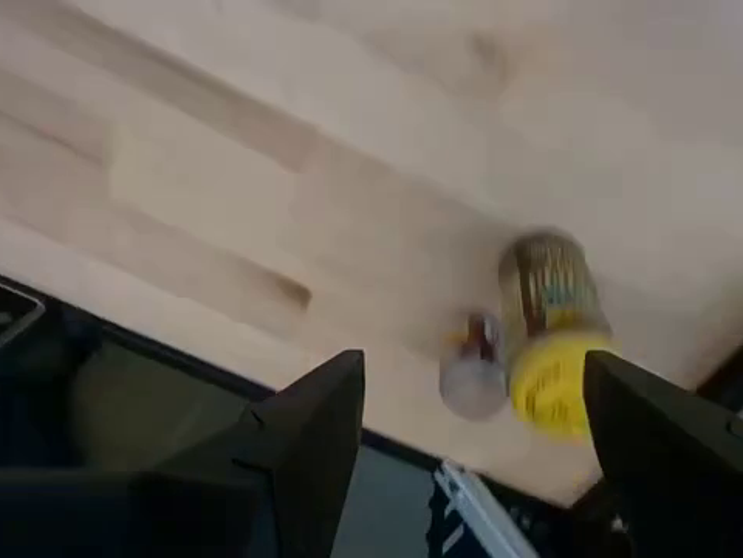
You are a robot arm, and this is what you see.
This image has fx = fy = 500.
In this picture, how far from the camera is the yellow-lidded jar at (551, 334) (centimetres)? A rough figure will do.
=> 20
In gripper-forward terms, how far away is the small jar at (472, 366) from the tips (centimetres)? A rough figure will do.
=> 15
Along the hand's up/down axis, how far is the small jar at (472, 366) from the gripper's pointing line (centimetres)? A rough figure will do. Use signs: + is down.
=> +9
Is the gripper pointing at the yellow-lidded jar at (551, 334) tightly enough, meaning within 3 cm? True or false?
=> False.
